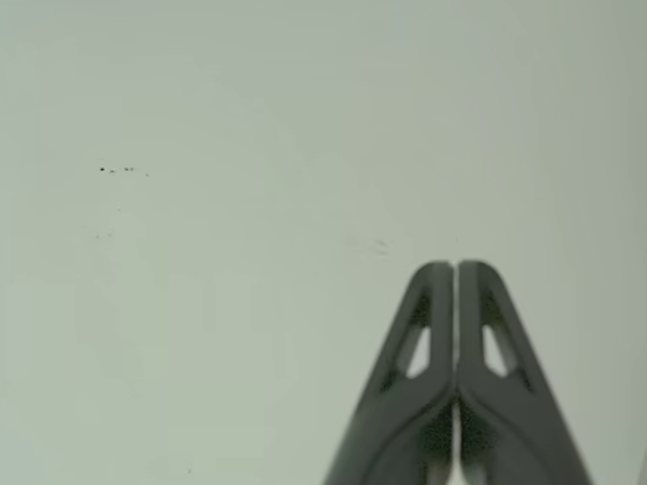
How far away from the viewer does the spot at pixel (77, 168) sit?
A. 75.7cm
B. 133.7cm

A

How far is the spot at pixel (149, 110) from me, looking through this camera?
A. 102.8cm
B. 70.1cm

B

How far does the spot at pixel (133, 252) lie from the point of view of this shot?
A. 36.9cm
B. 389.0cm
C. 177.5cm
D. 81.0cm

D

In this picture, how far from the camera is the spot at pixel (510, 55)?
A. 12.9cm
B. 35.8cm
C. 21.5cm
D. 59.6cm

D

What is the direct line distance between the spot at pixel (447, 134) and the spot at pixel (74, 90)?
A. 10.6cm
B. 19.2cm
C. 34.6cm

C

